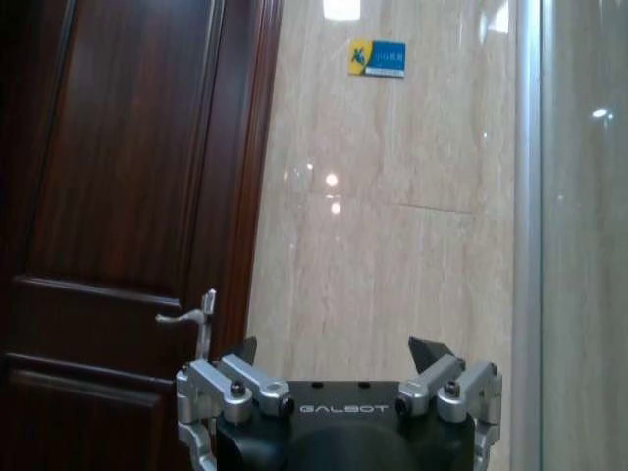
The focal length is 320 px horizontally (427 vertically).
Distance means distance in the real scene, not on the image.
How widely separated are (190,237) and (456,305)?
22.72 inches

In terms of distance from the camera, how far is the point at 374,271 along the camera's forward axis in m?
0.599

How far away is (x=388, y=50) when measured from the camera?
2.173 ft

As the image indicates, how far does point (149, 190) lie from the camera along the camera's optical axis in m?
0.758

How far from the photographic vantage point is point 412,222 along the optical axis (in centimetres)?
60.8

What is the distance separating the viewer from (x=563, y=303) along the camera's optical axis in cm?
53.7

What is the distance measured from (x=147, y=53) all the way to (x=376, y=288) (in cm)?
72.4

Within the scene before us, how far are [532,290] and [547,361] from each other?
0.089m

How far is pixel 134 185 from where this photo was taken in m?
0.763

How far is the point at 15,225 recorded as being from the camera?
0.774 metres

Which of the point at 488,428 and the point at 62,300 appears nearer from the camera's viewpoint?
the point at 488,428

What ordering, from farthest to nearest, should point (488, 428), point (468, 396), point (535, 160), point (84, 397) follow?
point (84, 397)
point (535, 160)
point (488, 428)
point (468, 396)

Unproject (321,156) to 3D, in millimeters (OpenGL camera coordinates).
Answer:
(11, 128, -640)

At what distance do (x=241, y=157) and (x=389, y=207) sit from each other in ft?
0.991

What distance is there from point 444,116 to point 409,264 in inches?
9.39

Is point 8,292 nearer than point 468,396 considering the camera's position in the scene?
No

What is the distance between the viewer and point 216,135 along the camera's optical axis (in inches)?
30.11

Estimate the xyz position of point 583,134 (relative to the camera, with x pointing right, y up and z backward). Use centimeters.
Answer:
(49.9, 14.9, -58.4)

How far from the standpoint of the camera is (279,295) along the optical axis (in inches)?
23.84

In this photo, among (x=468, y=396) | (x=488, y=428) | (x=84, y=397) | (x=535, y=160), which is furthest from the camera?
(x=84, y=397)

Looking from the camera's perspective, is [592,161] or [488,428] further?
[592,161]

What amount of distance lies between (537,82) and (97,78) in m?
1.009

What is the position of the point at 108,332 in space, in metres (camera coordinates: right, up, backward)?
(-0.471, -0.155, -0.716)
